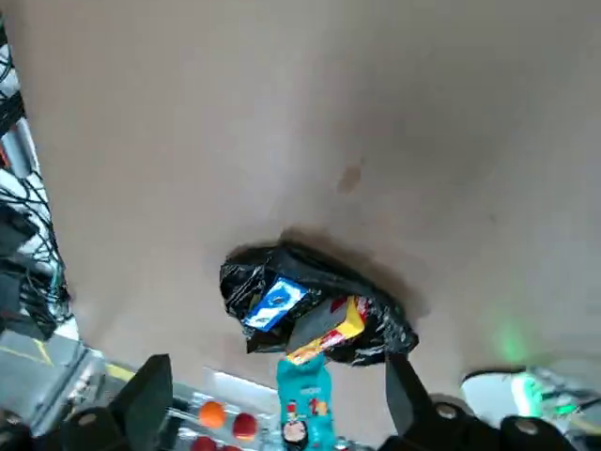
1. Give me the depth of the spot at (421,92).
about 40.4 cm
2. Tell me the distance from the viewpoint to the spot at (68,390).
about 106.0 cm
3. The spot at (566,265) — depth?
about 52.9 cm
